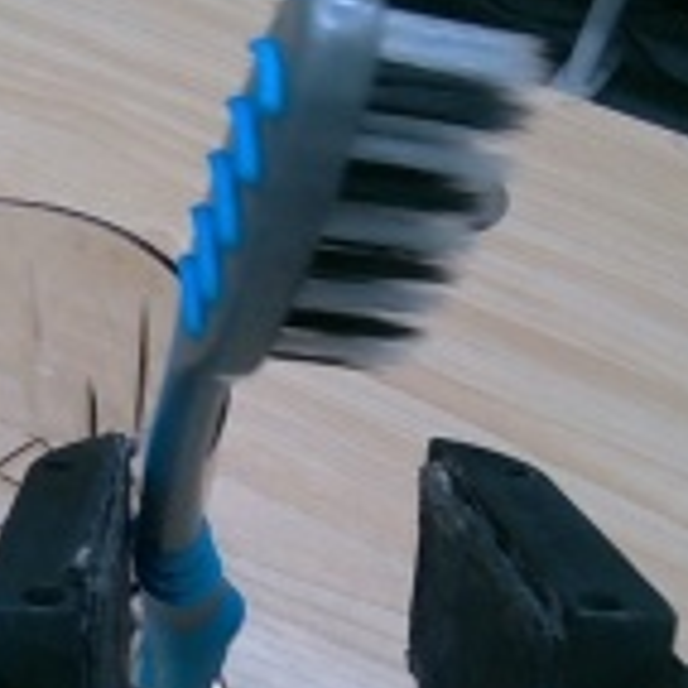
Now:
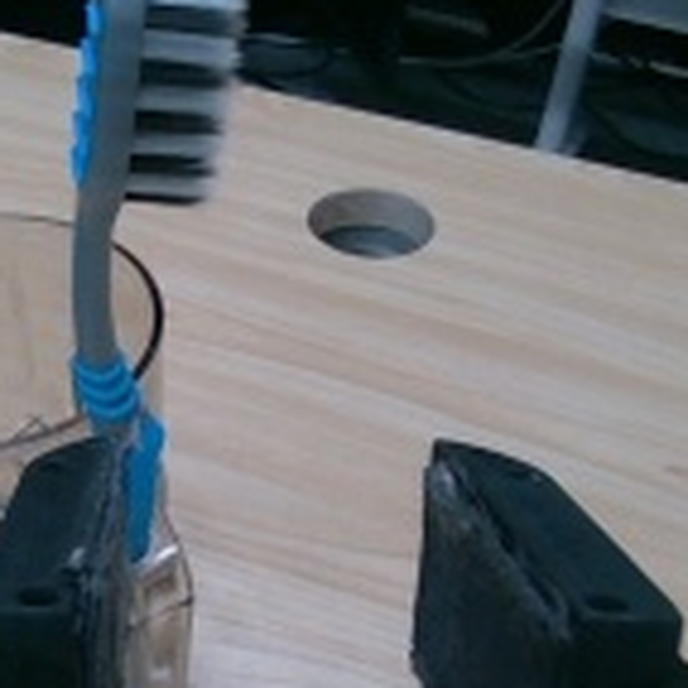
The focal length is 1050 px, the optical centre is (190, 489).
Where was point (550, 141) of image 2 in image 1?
[583, 67]
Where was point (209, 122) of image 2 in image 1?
[431, 261]
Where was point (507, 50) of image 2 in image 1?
out of view
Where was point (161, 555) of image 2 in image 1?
out of view
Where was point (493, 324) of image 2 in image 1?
[570, 332]
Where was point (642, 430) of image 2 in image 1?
out of view
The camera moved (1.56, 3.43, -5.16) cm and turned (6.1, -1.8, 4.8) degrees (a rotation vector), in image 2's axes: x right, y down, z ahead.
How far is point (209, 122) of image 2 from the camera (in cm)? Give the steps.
Match in image 1: (431, 261)
Lens distortion: small
Without the rotation = (431, 261) rotated by (-6.1, 1.8, -4.8) degrees = (446, 354)
Disparity in x = 446 - 209 = 237 px
Pixels from centre = 446 - 190 = 256 px
Depth = (focal length * move right - pixels from centre * move ahead) / disparity = (1050 * 1.56 - 256 * (-5.16)) / 237 = (1638 - (-1320.96)) / 237 = 2958.96 / 237 = 12.5 cm
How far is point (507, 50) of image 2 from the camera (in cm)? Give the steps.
Match in image 1: out of view, so can't triangulate
Depth ≈ 185.4 cm
